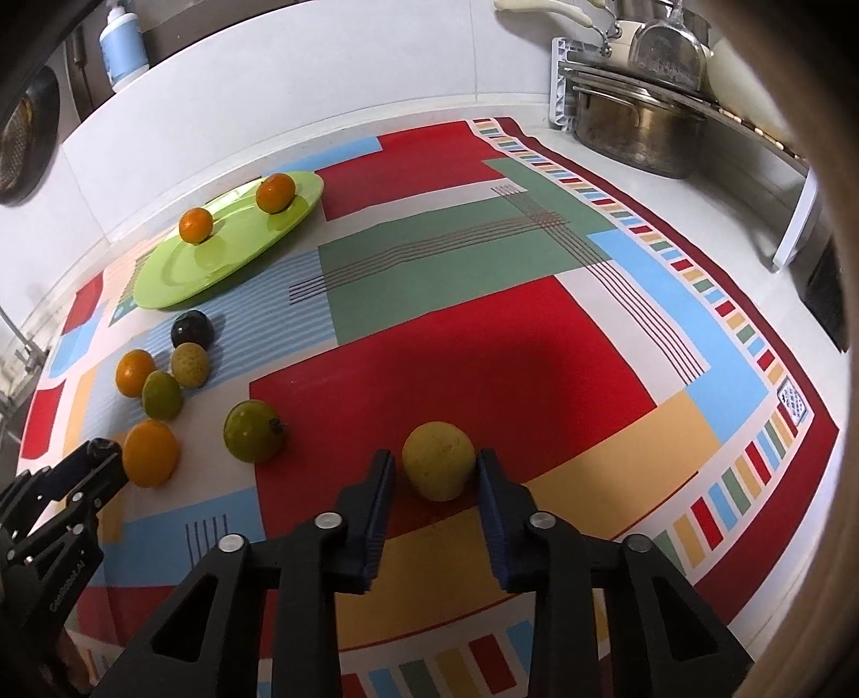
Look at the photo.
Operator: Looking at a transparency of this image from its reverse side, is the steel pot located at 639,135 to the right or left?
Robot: left
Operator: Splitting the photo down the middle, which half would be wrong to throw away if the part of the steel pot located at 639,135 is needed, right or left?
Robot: right
